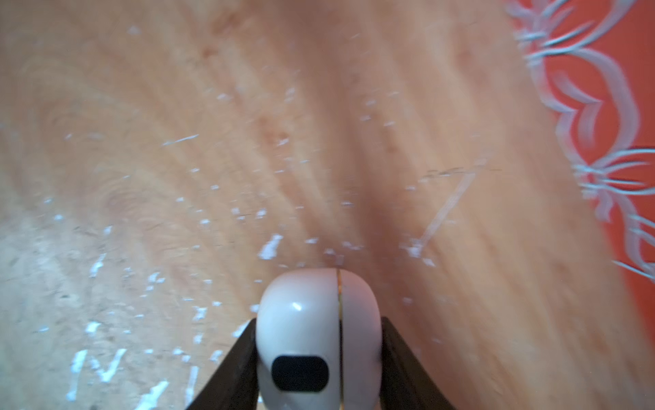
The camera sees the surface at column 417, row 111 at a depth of twenty-five centimetres.
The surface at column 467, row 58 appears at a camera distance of twenty-nine centimetres.
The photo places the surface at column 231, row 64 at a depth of eighteen centimetres.
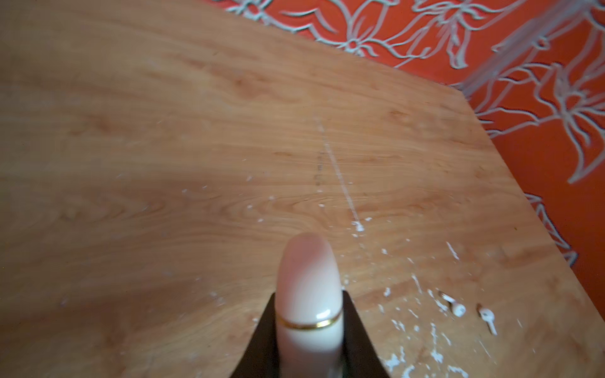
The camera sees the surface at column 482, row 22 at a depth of fifty-two centimetres.
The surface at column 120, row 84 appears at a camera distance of twenty-three centimetres.
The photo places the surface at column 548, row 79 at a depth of fifty-five centimetres.
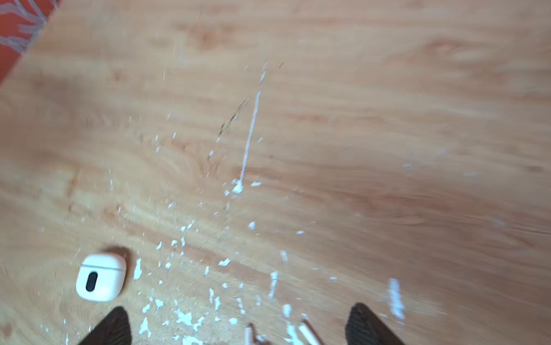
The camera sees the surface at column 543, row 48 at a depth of thirty-one centimetres.
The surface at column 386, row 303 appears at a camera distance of twenty-five centimetres.
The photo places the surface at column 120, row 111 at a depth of thirty-nine centimetres.
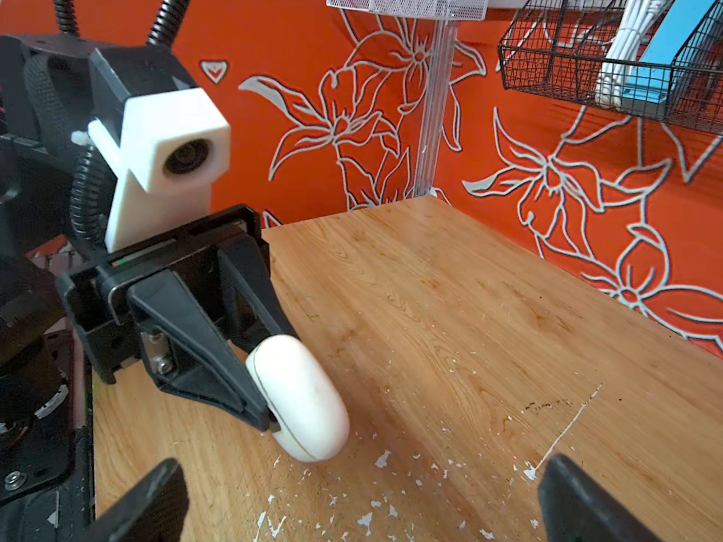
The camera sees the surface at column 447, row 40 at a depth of eighty centimetres.
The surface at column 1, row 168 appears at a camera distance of twenty-three centimetres.
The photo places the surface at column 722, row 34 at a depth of forty-two centimetres.
